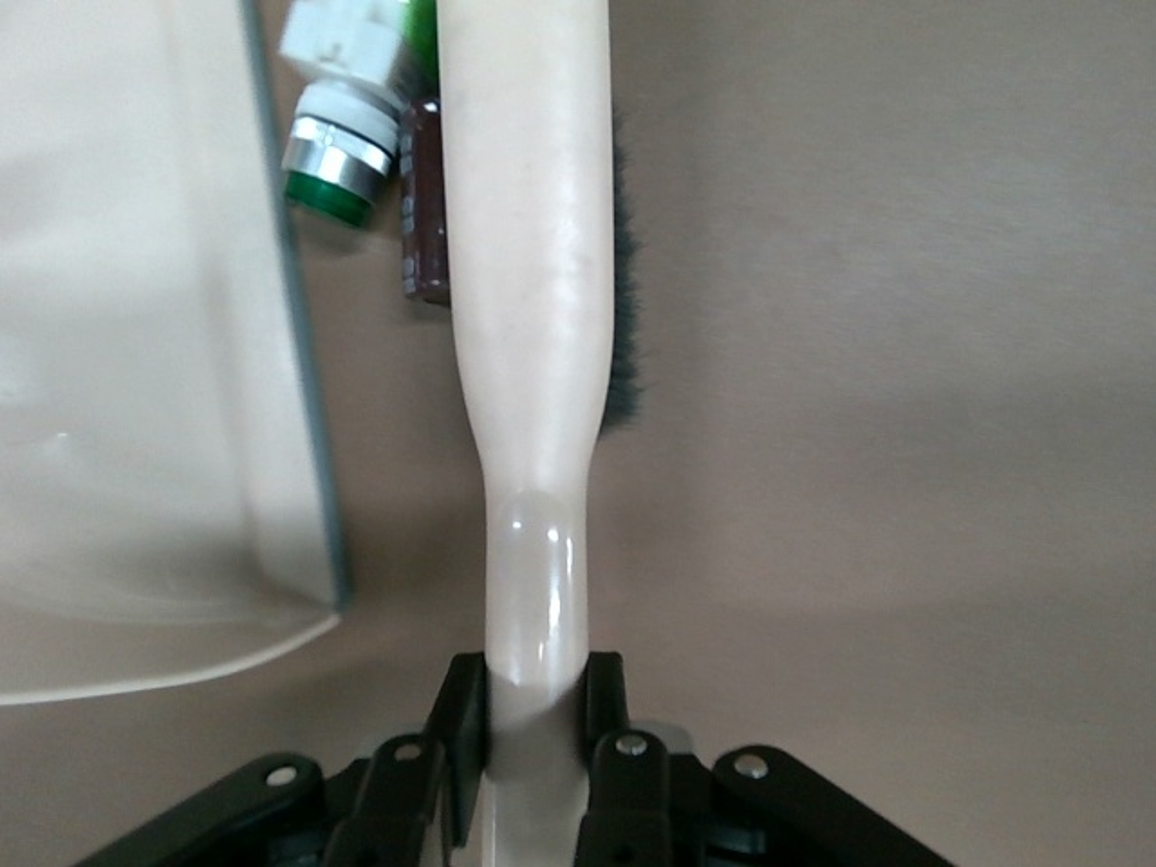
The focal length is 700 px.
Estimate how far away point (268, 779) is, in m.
0.107
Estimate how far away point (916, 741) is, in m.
0.196
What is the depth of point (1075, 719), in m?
0.192
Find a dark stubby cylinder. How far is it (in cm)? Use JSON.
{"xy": [427, 210], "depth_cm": 17.7}
